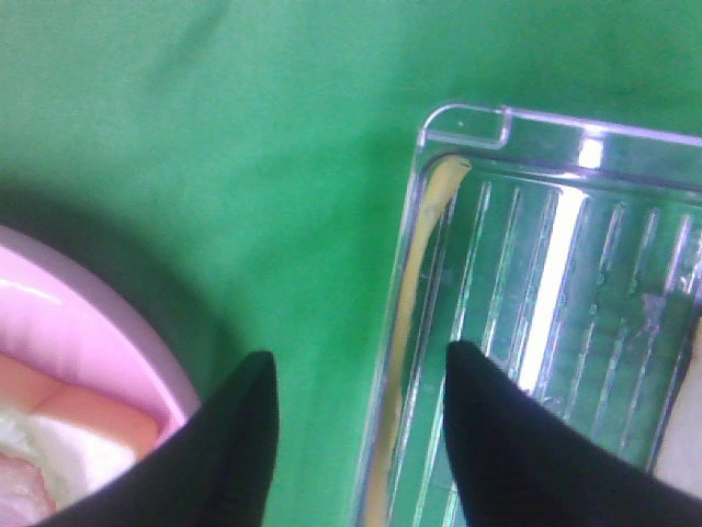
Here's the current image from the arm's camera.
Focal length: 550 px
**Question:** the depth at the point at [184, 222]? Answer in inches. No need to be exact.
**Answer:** 8 in

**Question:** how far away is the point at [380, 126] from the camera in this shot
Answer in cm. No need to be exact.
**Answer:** 18 cm

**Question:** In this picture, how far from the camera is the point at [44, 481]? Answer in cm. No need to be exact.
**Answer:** 18 cm

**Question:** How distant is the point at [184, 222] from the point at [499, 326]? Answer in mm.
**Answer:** 116 mm

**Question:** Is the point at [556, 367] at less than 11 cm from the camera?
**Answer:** no

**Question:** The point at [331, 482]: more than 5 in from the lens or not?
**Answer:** yes

